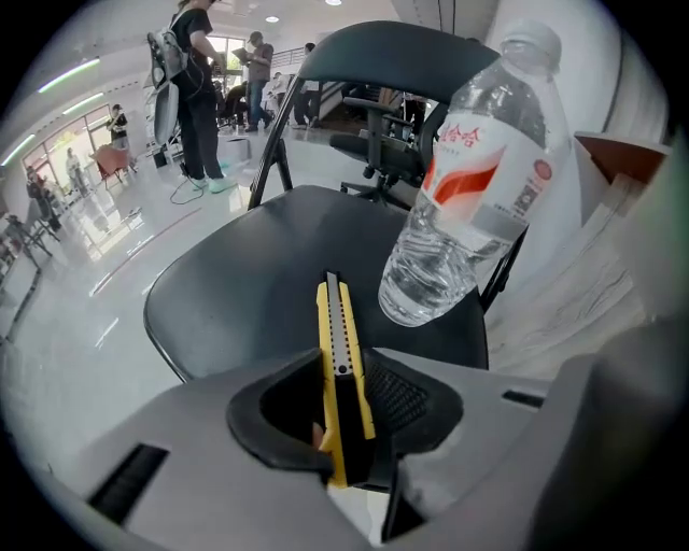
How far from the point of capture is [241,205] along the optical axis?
0.92 meters

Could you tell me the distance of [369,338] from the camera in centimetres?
13.8

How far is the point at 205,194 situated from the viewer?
969 millimetres

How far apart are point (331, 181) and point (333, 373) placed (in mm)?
1507

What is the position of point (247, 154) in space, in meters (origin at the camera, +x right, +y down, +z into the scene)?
(-1.165, -1.443, 1.540)

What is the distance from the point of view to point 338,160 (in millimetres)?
1305

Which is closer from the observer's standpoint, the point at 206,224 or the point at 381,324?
the point at 381,324

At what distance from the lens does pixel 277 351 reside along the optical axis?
0.385 feet

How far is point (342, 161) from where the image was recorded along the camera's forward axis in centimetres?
129.7

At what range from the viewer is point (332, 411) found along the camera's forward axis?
0.08 m

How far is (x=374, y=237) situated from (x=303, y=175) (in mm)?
1425

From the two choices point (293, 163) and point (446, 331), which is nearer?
point (446, 331)

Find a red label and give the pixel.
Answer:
(474,182)

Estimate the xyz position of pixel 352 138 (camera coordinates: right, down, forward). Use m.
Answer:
(0.043, -0.616, 0.616)

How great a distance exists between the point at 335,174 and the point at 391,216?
134.4cm

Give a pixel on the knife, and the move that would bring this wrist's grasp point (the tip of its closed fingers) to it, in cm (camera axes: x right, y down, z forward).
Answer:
(342, 354), offset (-0.8, 0.1, -0.8)

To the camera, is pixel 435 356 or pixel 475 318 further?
pixel 475 318

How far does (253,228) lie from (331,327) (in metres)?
0.18

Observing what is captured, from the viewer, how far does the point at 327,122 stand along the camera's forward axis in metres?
2.62
